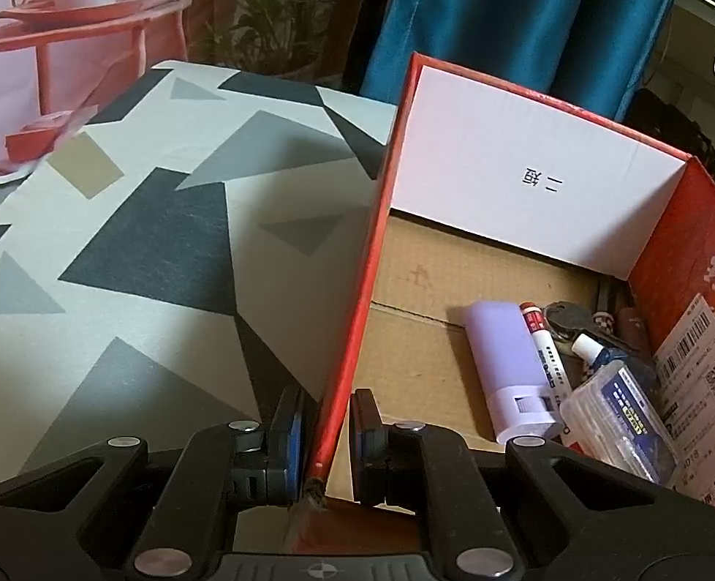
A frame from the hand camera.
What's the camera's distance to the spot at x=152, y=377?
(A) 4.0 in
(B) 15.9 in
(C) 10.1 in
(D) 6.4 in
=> (C) 10.1 in
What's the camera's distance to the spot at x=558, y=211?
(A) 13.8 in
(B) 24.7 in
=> (A) 13.8 in
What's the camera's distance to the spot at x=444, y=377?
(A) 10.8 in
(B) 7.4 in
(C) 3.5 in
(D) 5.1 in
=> (A) 10.8 in
